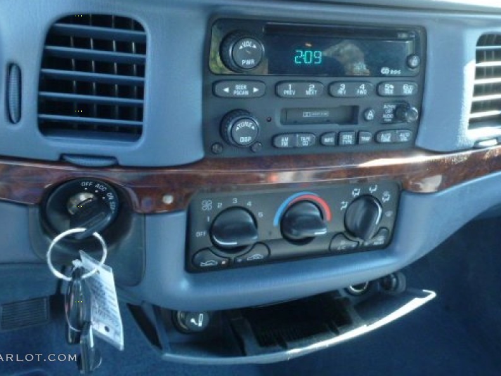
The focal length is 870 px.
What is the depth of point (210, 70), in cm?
70.2
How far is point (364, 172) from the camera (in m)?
0.781
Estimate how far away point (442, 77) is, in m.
0.799
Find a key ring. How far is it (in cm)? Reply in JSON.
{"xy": [66, 235], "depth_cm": 71.3}
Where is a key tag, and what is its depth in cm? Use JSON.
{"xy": [103, 301], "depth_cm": 73.0}
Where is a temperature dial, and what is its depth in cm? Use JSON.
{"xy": [303, 221], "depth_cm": 76.7}
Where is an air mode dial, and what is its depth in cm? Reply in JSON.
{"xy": [363, 217], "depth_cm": 80.9}
